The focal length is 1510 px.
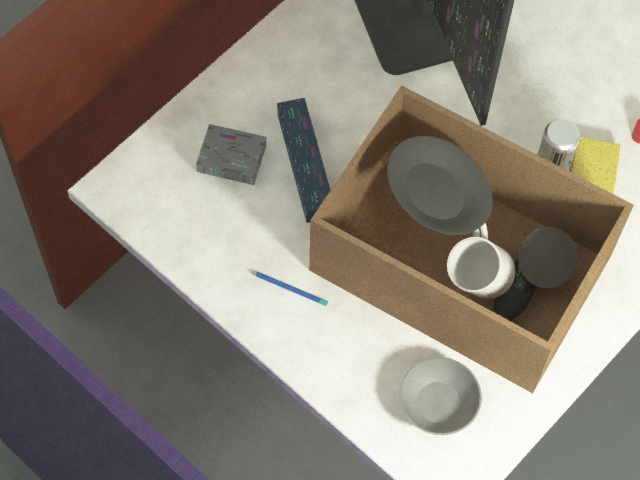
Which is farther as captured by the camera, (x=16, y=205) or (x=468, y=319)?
(x=16, y=205)

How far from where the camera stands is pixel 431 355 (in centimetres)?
222.6

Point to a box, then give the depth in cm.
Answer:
[231,154], 233.7 cm

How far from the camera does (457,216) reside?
2.175 meters

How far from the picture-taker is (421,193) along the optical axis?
217.2cm

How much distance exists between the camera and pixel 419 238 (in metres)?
2.305

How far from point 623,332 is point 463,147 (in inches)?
14.30

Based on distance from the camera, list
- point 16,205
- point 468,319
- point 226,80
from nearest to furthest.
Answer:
point 468,319 → point 226,80 → point 16,205

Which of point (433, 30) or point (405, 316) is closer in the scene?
point (405, 316)

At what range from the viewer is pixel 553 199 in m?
2.239

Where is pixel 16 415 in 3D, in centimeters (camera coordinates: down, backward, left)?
(27.8, -240.1, 48.2)

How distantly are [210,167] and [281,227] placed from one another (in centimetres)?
14.4

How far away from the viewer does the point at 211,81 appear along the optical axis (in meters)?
2.424

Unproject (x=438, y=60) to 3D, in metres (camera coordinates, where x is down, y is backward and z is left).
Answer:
(-0.289, -2.437, -0.191)

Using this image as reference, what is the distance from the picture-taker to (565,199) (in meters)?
2.220

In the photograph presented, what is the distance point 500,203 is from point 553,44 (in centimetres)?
31.1

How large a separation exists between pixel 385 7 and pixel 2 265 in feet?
3.239

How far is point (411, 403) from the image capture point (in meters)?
2.182
